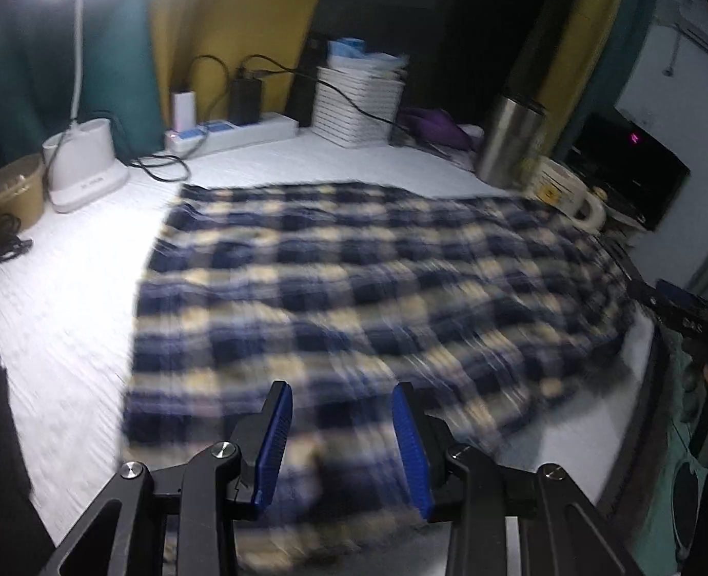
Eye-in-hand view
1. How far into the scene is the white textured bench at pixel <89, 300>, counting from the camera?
about 16.8 centimetres
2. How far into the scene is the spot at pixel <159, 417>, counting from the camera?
about 12.3 centimetres
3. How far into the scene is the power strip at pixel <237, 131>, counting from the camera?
about 36.9 centimetres
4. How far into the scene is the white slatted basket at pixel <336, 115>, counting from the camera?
about 41.9 centimetres
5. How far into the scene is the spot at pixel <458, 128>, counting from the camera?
about 48.2 centimetres
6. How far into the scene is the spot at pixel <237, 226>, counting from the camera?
about 24.0 centimetres
